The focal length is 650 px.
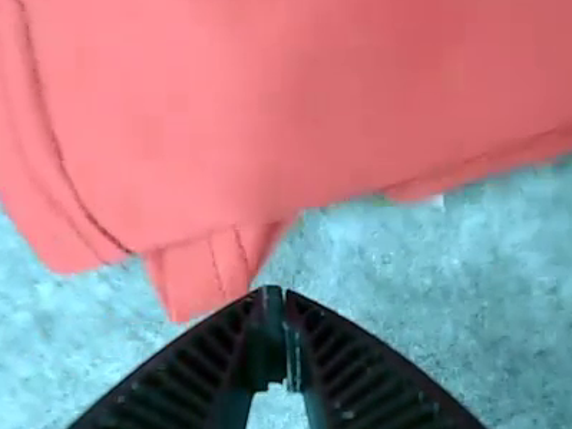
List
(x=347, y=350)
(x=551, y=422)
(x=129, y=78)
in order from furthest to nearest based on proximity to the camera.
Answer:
1. (x=551, y=422)
2. (x=129, y=78)
3. (x=347, y=350)

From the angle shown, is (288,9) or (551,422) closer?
(288,9)

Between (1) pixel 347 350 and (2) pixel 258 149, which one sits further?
(2) pixel 258 149

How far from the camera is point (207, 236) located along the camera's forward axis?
150 millimetres

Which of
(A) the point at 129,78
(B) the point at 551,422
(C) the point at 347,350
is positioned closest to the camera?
(C) the point at 347,350

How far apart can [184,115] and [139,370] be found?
5.8cm

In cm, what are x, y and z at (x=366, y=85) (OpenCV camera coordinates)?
(1.7, -2.7, 13.8)

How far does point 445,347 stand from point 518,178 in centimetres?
4.7

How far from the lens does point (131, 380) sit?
0.334 feet

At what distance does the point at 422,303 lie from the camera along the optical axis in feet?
0.527

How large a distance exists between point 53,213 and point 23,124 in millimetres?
21

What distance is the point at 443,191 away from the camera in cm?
14.9

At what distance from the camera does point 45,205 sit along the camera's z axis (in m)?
0.149

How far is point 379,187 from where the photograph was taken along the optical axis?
14.5cm

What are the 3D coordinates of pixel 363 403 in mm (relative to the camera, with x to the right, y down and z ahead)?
(11, 28, 96)

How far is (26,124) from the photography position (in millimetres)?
142

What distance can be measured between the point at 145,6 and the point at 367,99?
0.050 m

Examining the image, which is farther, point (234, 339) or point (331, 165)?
point (331, 165)

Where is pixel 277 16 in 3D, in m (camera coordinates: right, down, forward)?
(-0.002, -0.041, 0.133)

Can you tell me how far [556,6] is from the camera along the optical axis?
13.2cm

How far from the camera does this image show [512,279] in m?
0.158

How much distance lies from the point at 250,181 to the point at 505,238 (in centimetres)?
6.3

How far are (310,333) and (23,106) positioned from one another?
7.9cm
